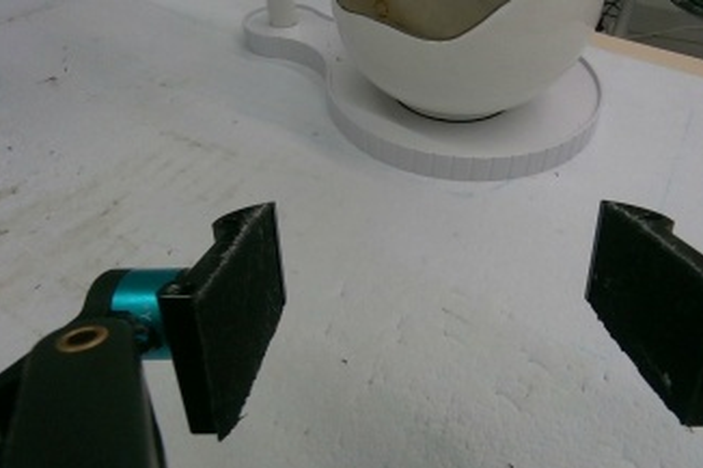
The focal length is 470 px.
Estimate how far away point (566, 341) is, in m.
0.18
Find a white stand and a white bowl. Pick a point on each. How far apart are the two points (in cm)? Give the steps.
White stand: at (507, 145), depth ≈ 24.3 cm
White bowl: at (460, 78), depth ≈ 21.5 cm
Difference in the image plane ≈ 3.7 cm
Depth difference = 24.3 − 21.5 = 2.8 cm
Distance = √(difference in the image plane² + depth difference²) = √(3.7² + 2.8²) = 4.6 cm
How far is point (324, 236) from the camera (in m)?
0.22
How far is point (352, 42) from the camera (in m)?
0.23
